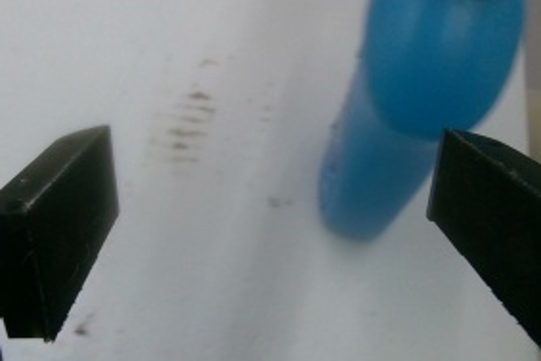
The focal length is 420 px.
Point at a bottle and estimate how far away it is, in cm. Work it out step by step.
Pixel: (446, 2)
Edges: (361, 49), (499, 89)
Size in the image = sqrt((499 - 361)**2 + (89 - 49)**2) = 144 px
Actual size ~ 5.1 cm
Distance from the camera = focal length * actual size / size in the image = 420 * 5.1 / 144 = 14.9 cm
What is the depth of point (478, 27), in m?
0.140
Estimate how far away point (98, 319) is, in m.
0.254
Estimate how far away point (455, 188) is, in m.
0.092
